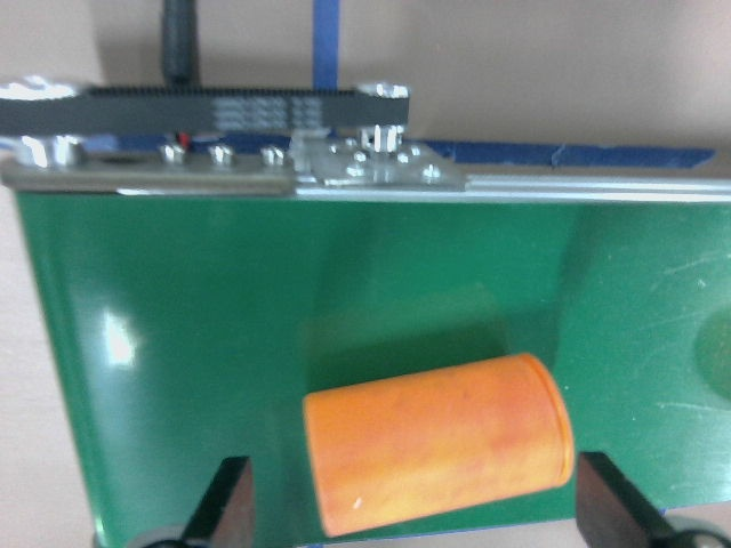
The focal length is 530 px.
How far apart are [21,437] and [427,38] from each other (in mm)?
267

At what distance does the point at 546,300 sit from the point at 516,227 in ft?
0.103

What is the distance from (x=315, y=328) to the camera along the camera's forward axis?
17.6 cm

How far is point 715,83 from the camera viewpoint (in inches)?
9.49

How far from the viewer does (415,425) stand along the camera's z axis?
0.173 metres

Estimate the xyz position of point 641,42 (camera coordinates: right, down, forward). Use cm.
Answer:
(11.7, -10.0, 22.6)

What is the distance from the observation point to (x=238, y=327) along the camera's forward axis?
0.560ft

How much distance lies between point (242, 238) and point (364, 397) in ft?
0.221

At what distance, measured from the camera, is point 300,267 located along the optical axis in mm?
166

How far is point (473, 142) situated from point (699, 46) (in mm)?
108

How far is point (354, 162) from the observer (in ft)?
0.585

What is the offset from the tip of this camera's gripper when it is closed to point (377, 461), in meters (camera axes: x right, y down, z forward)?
(-0.010, 0.002, 0.009)

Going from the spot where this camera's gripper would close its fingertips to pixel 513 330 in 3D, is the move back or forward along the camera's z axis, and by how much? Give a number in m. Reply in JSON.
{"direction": "forward", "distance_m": 0.029}

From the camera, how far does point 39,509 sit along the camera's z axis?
0.282 metres

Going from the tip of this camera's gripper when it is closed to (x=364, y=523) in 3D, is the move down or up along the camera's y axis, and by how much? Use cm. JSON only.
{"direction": "down", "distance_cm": 2.4}

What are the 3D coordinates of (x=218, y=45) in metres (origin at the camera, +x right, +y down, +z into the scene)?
(-0.056, -0.087, 0.200)

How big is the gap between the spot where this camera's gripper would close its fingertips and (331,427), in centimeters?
2.9

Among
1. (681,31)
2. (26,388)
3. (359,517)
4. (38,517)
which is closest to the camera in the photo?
(359,517)

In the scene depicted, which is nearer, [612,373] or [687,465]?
[612,373]

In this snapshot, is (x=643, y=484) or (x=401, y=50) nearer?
(x=401, y=50)

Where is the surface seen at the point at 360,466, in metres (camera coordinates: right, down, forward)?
(-0.003, 0.061, 0.169)

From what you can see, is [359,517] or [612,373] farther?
[612,373]

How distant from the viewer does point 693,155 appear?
254mm

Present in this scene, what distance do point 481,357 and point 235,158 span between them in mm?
109

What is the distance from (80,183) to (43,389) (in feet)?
0.500

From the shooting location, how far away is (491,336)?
188 mm

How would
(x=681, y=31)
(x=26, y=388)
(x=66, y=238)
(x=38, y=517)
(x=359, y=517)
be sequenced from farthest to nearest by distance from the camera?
(x=38, y=517) → (x=26, y=388) → (x=681, y=31) → (x=359, y=517) → (x=66, y=238)
